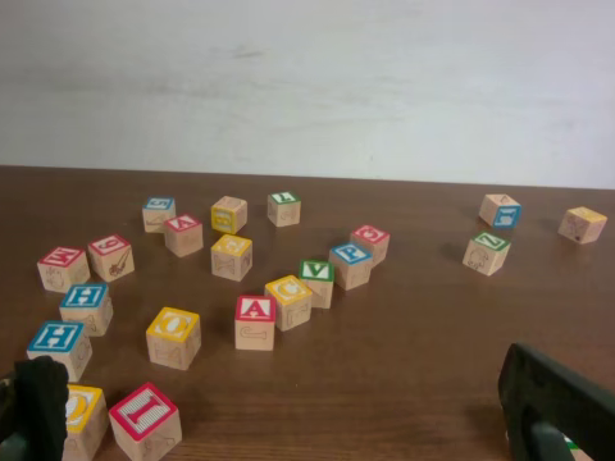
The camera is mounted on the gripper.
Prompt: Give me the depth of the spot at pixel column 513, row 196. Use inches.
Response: Its depth is about 24.4 inches.

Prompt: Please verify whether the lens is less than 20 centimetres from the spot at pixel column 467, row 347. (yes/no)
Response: No

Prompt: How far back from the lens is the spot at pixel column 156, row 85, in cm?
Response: 54.6 centimetres.

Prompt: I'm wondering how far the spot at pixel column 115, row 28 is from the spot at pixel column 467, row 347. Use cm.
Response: That's roughly 53.6 centimetres.

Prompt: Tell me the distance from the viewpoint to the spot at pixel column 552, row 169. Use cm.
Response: 64.8 centimetres or so.

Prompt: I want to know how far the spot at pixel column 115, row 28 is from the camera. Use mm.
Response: The spot at pixel column 115, row 28 sits about 506 millimetres away.

